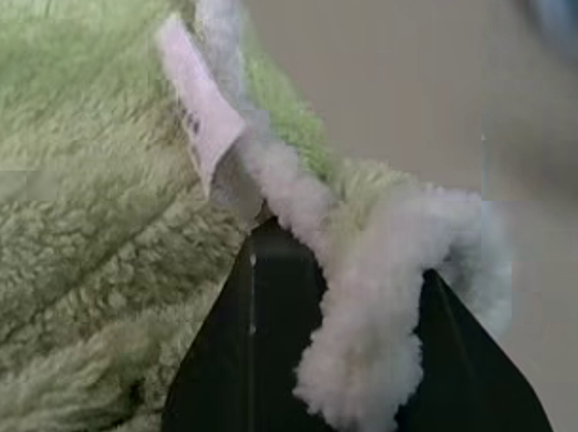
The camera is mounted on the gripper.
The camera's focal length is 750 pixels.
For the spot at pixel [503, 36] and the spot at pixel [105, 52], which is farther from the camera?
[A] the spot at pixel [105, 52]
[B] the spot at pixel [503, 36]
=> B
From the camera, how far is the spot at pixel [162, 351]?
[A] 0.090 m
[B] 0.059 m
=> A
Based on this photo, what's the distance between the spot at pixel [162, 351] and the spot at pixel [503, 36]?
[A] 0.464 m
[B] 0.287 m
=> B
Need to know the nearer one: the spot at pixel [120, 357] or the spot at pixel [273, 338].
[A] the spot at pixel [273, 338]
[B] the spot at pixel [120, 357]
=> A
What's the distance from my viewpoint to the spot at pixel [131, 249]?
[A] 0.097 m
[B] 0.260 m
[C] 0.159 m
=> A
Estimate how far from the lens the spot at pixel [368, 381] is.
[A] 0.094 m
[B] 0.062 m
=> B
